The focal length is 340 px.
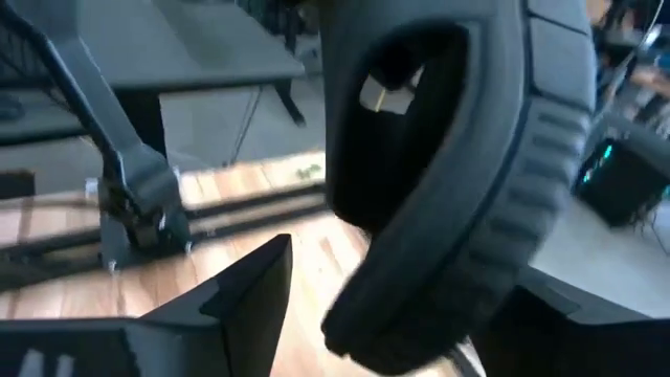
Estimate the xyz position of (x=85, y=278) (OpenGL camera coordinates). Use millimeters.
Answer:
(-378, -133, -495)

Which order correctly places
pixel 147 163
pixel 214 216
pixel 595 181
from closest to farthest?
pixel 147 163 < pixel 214 216 < pixel 595 181

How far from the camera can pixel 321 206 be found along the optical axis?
2.279 feet

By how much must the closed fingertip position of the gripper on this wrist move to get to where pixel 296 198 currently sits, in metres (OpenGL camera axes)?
(-0.101, -0.002, -0.585)

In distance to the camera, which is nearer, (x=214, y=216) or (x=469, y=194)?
(x=469, y=194)

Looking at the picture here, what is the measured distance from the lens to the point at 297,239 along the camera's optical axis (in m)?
0.631

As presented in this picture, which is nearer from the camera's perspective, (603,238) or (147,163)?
(147,163)

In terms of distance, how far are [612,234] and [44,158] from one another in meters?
3.439

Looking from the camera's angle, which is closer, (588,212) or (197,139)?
(197,139)

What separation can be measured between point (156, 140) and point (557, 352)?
2.758 feet

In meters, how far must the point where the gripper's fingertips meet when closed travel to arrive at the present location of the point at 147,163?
0.442

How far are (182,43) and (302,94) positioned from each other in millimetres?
1958

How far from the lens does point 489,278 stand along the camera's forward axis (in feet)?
0.204

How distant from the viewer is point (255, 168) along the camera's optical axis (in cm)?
74.5

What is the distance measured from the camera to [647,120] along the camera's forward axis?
2.302m

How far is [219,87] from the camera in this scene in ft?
2.432

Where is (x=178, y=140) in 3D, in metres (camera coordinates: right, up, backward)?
(-0.969, 0.282, -2.012)

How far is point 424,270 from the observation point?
62 millimetres

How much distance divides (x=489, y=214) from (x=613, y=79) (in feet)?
10.765

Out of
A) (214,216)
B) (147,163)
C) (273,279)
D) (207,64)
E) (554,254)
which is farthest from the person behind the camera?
(554,254)

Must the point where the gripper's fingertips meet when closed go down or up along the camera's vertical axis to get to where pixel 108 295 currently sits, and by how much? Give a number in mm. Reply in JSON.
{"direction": "down", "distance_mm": 137}

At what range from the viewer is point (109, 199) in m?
0.464

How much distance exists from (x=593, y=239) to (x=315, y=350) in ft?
7.985

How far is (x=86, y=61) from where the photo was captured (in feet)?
1.303

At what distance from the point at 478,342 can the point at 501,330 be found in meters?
0.012

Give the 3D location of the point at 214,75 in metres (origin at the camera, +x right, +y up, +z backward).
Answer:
(-0.274, 0.242, -0.727)

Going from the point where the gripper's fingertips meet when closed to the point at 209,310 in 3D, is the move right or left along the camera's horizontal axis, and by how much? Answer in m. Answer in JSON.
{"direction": "left", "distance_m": 0.034}
